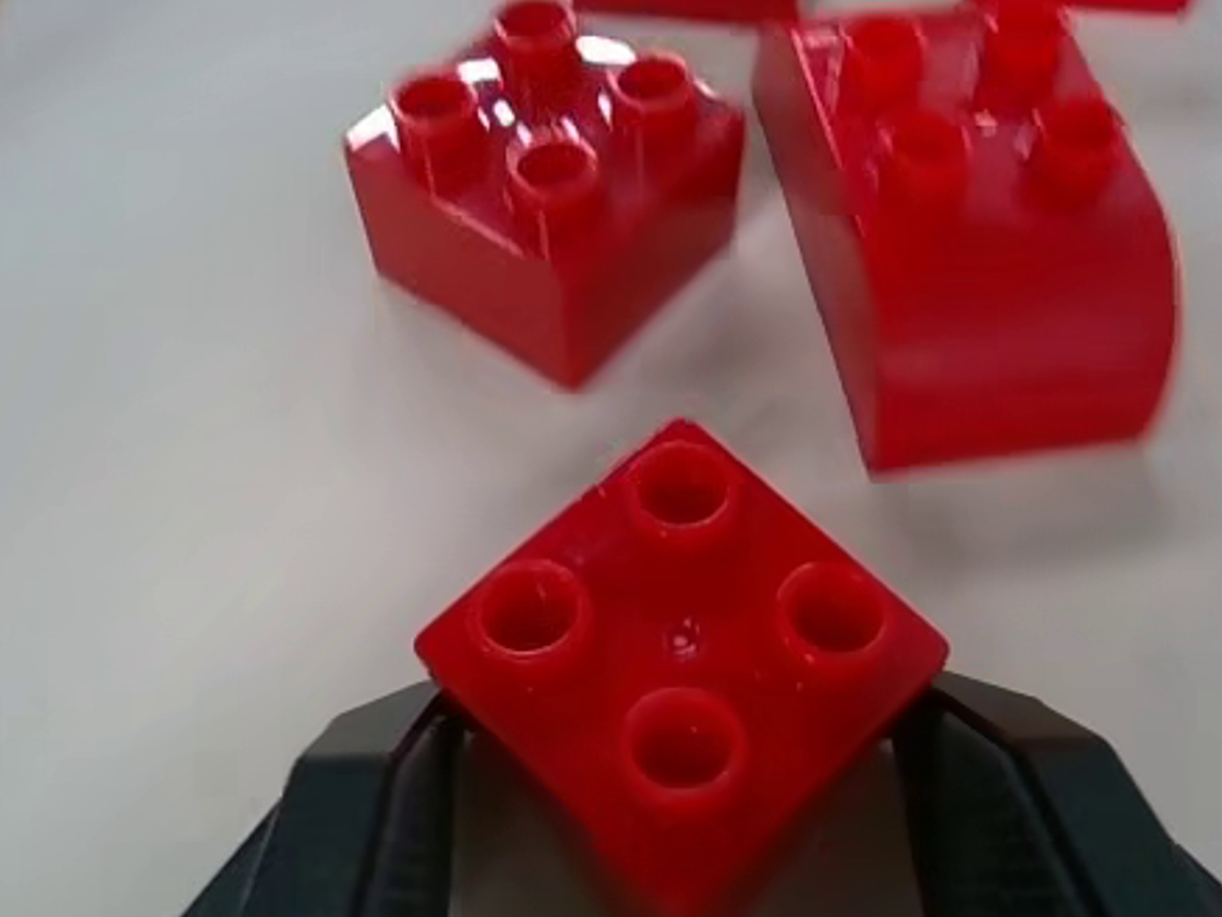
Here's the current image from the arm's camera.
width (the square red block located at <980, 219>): 3.7 cm
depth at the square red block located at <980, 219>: 10.8 cm
